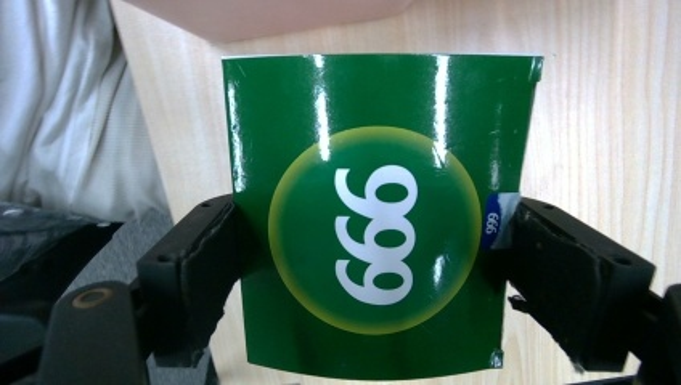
Q1. distance camera the green box near (378, 217)
Roughly is fine. Tell me briefly.
A1. Roughly 83 mm.

Q2. From the camera's point of view, which is nearer: the spot at (225, 363) or the spot at (240, 89)? Tell me briefly.
A2. Closer: the spot at (240, 89)

Q3. How much distance separates the camera from the spot at (111, 270)? Roughly is fine. Tell me briefly.
A3. It's about 1019 mm away.

Q4. Please verify whether the lens is less than 34 mm from the spot at (477, 193).
A4. No

Q5. How far is the spot at (375, 98) from me, looking through this camera? Roughly is fine. Tell me briefly.
A5. The spot at (375, 98) sits about 77 mm away.

Q6. For my depth test, please say which of the spot at (137, 146) and the spot at (174, 355) is the farther object. Tell me briefly.
A6. The spot at (137, 146), by depth.

Q7. Please estimate how far the green box near (378, 217) lies from the spot at (137, 146). Roughly is fine. Tell me briefly.
A7. Looks like 313 mm.

Q8. Find the real distance, not the image one, between the spot at (477, 193) and the spot at (174, 355). Roughly is fine. Tell me briefly.
A8. Close to 74 mm.

